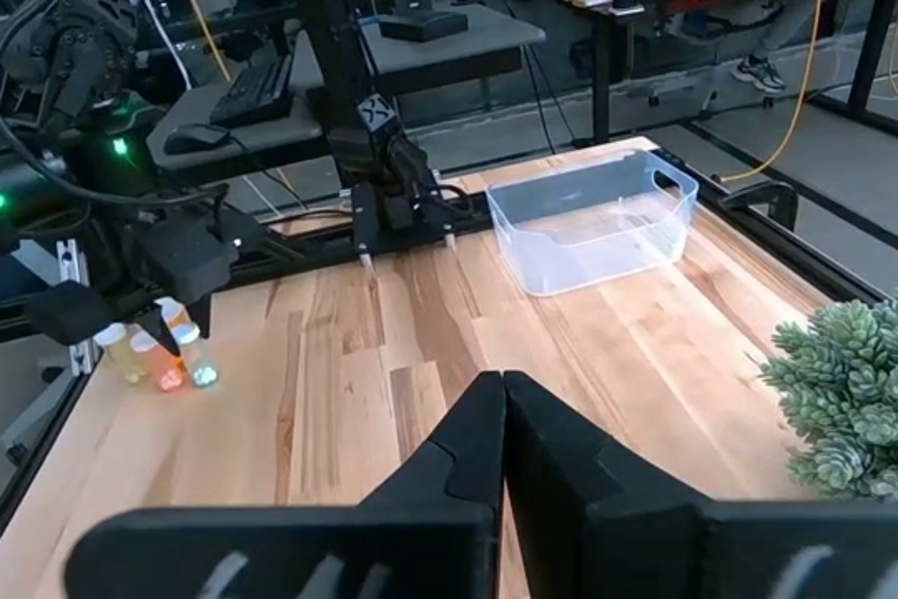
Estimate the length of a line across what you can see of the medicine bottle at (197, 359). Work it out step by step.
Physical span ≈ 6.6 cm
Endpoints: (181, 324), (209, 385)
Span in the image = √((209 − 181)² + (385 − 324)²) = 67 px
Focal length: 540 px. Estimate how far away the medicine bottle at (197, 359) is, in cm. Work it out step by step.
Depth = focal length × physical span / span in the image = 540 × 6.6 / 67 = 53.2 cm
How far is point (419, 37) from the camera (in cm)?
102.0
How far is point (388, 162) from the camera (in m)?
0.62
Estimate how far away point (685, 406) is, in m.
0.41
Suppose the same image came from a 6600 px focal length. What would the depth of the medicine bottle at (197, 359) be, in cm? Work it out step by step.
Depth = focal length × physical span / span in the image = 6600 × 6.6 / 67 = 650.1 cm
